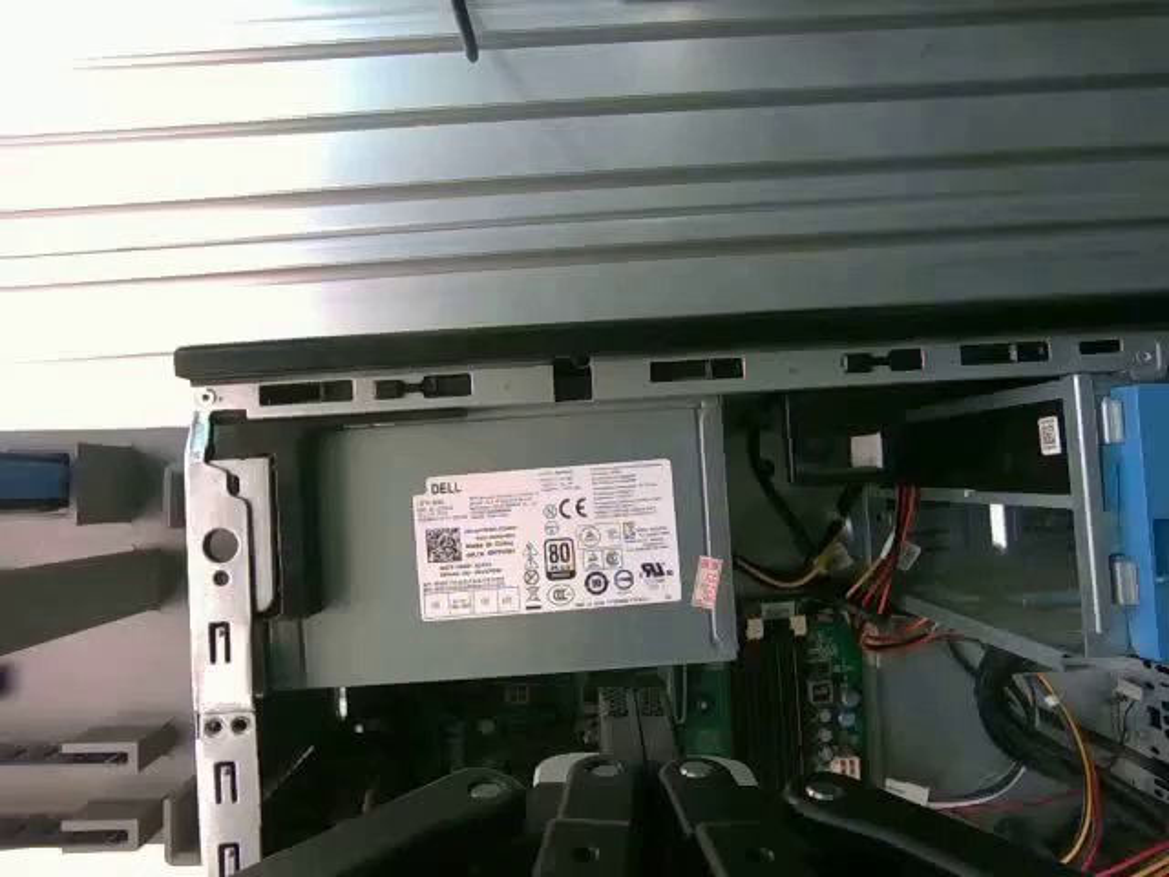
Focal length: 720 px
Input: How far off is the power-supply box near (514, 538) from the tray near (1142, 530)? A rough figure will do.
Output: 18 centimetres
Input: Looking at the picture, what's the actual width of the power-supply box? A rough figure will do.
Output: 8 centimetres
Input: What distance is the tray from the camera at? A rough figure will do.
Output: 21 centimetres
